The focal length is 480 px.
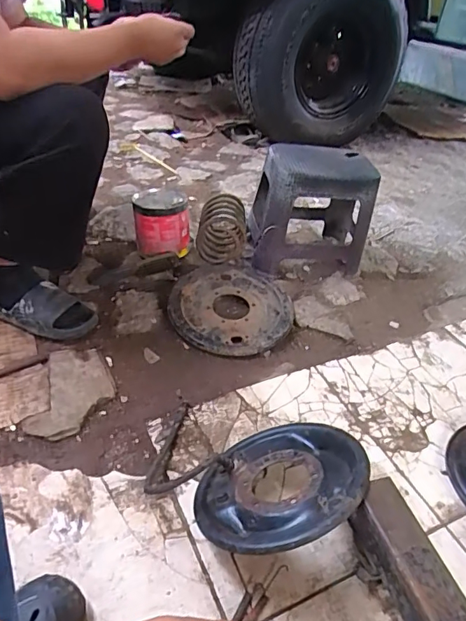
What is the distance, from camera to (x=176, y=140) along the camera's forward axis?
2048 millimetres

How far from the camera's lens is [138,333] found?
1.112 metres

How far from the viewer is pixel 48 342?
104.7 centimetres

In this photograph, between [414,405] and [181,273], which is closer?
[414,405]

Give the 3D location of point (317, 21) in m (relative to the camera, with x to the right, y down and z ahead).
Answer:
(0.303, -1.038, 1.708)

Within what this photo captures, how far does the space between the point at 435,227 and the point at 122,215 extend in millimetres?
1050

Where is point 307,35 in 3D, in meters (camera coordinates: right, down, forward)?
(0.274, -1.008, 1.743)

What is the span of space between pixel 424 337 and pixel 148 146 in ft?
4.721

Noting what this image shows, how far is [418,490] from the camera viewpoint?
0.861 metres

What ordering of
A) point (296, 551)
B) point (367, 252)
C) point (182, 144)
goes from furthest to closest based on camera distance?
point (182, 144) > point (367, 252) > point (296, 551)

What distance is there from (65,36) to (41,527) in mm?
789

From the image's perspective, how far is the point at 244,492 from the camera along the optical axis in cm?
75.1

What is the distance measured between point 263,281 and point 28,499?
734 mm

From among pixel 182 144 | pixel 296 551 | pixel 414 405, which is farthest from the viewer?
pixel 182 144

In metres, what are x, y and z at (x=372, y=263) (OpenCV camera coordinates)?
(0.433, -0.148, 1.482)

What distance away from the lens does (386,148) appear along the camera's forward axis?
2.317 metres

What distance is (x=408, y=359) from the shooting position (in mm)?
1119

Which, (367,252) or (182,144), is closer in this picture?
(367,252)

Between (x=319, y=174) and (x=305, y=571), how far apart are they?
0.872 m

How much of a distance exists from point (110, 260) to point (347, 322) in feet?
2.172

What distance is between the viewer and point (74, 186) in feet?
2.806

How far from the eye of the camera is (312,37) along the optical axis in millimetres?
1754
